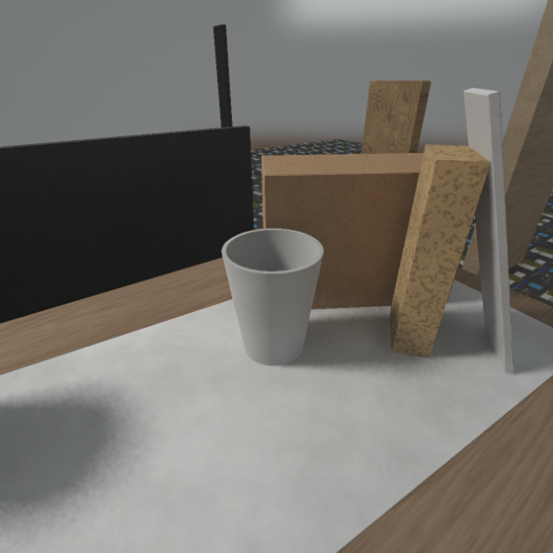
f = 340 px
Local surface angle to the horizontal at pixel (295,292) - 83°
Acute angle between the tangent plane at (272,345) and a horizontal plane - 83°
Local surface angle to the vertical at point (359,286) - 0°
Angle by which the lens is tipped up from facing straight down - 59°
